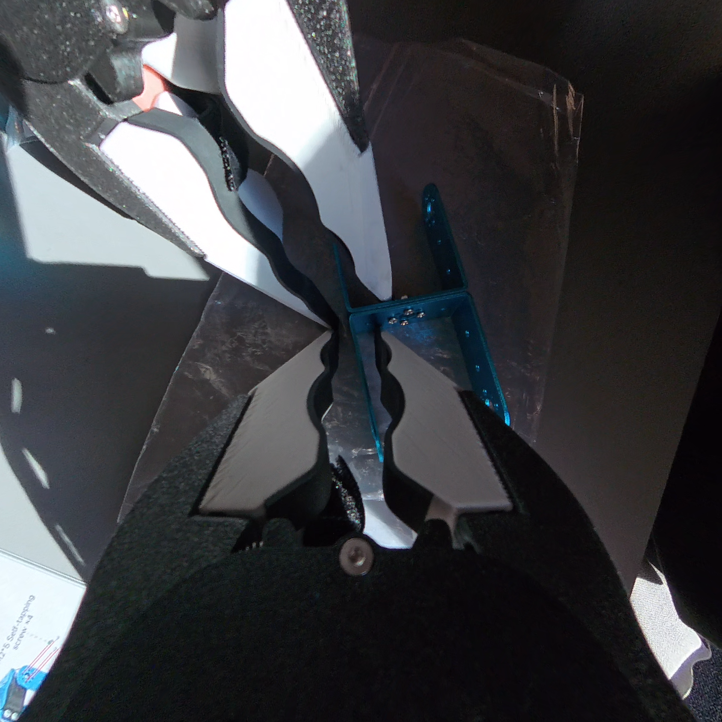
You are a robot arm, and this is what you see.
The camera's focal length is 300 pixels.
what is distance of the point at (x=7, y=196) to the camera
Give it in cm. approx. 17.4 centimetres
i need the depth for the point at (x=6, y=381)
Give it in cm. approx. 15.1 centimetres
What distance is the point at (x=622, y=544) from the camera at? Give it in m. approx. 0.140 metres
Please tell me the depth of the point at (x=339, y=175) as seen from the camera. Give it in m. approx. 0.095 metres
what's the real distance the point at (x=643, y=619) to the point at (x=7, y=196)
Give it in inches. approx. 21.5 inches
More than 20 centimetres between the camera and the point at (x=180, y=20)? no
